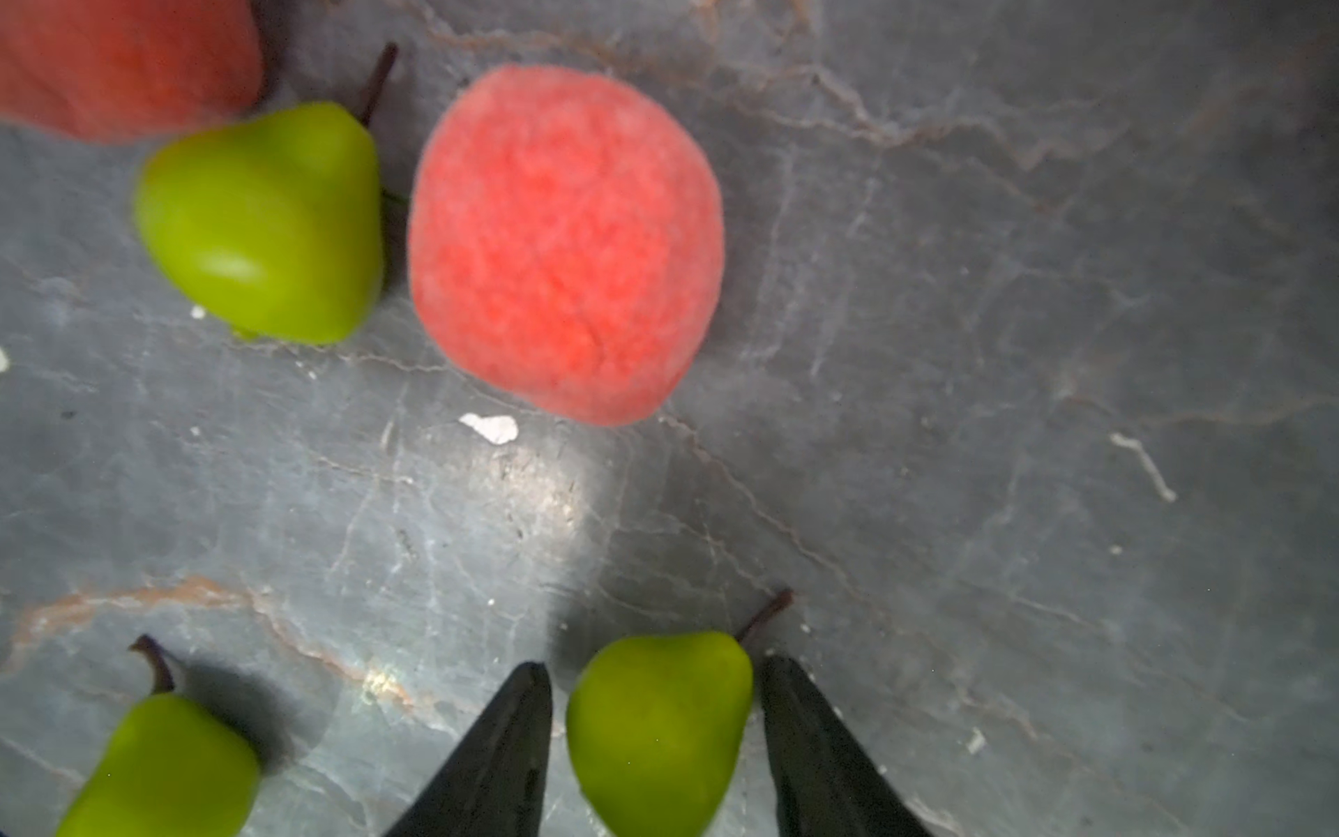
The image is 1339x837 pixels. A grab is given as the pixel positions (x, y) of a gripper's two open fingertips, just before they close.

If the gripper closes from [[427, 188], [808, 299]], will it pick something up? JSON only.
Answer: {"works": true}

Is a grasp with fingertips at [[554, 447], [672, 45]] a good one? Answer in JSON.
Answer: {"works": true}

